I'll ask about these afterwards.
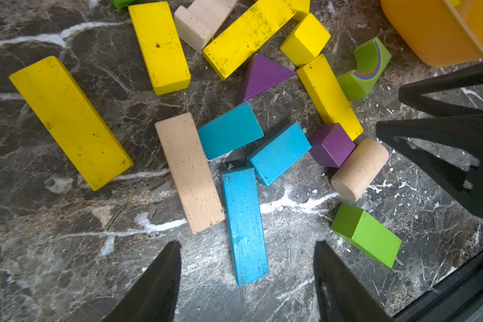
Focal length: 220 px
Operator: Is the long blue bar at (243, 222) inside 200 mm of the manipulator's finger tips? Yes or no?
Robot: Yes.
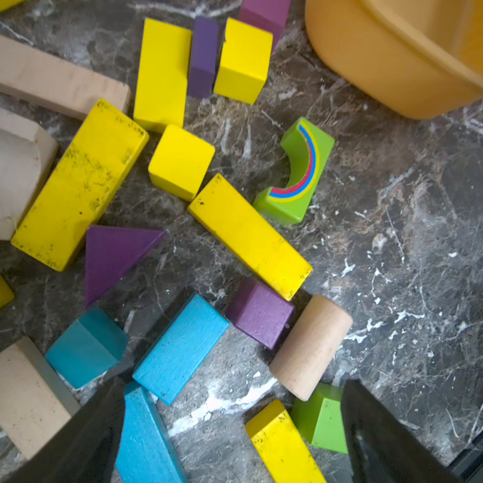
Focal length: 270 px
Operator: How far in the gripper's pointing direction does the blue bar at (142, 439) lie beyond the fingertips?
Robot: Around 31 mm to go.
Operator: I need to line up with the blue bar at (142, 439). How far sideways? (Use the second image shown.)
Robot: 53 mm to the left, more or less.
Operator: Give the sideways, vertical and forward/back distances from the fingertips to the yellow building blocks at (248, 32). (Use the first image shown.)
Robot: 2 mm to the right, 72 mm up and 147 mm forward to get there.
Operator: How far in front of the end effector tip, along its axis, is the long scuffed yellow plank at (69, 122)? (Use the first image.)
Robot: 76 mm more.
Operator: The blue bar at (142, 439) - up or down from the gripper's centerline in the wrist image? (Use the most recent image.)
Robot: Down, in the image.
